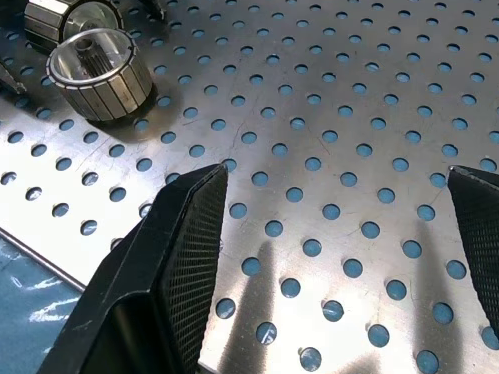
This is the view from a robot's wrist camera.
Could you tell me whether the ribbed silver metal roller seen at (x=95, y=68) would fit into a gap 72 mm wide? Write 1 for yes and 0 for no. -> 1
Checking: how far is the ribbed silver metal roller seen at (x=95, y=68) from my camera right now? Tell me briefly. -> Looks like 169 mm.
